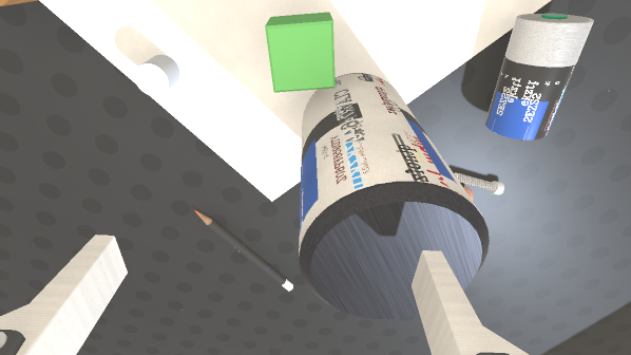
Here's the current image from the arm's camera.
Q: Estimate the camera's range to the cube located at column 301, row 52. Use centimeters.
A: Roughly 16.0 centimeters
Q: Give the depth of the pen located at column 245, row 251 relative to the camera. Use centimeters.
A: Roughly 27.3 centimeters
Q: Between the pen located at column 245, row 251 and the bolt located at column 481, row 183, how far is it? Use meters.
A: Roughly 0.189 meters
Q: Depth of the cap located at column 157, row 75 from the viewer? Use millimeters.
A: Roughly 177 millimeters
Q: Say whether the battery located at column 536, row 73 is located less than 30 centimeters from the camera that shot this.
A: Yes
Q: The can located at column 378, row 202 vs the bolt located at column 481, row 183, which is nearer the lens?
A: The can
